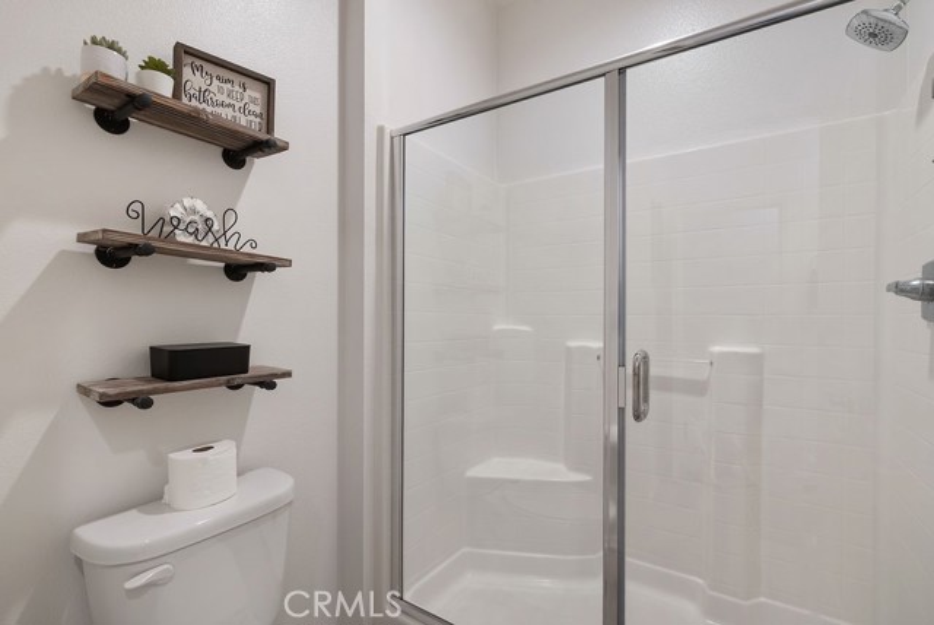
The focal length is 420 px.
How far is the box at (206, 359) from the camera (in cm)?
106.1
